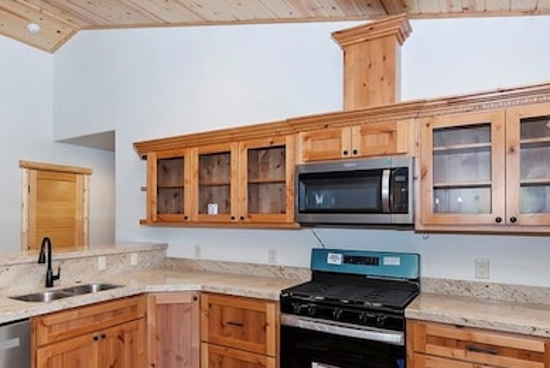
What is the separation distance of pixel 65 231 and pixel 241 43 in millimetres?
3189

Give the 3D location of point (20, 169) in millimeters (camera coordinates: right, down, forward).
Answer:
(-2859, -171, 4470)

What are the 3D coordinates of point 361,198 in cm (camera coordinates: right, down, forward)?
(53, 10, 283)

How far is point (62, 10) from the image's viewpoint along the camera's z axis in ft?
12.3

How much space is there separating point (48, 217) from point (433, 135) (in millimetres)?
4228

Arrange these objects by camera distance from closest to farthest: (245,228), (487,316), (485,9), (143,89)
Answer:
(487,316) < (485,9) < (245,228) < (143,89)

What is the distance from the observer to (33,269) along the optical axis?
2.75m

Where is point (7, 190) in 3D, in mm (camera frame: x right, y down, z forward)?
(-2916, 65, 4310)

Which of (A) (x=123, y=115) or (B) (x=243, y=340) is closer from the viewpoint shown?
(B) (x=243, y=340)

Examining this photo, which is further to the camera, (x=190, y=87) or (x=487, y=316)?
(x=190, y=87)

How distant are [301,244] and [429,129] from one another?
1.25 meters

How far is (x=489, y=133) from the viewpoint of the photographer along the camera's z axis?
259 centimetres

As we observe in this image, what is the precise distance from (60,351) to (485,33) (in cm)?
323

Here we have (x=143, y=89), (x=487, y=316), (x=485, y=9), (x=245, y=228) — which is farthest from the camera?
(x=143, y=89)

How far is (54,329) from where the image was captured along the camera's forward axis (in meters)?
2.24

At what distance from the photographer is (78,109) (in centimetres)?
469

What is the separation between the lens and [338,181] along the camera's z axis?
9.63 ft

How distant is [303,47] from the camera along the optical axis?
349 centimetres

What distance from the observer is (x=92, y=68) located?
181 inches

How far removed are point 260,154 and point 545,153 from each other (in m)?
1.74

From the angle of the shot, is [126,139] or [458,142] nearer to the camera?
[458,142]

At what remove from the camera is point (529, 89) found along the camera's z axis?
246 cm

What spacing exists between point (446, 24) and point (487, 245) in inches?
56.8
